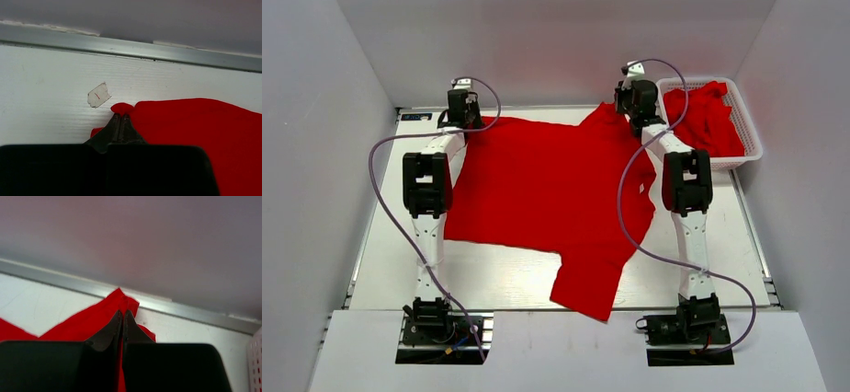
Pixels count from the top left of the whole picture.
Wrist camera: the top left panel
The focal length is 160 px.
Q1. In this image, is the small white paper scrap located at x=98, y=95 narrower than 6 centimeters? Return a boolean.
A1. True

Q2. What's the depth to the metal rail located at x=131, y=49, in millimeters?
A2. About 209 millimeters from the camera.

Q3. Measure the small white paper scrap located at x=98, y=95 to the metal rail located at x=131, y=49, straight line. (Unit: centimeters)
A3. Approximately 7.5 centimeters.

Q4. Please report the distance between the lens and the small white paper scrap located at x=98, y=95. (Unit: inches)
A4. That's 7.5 inches.

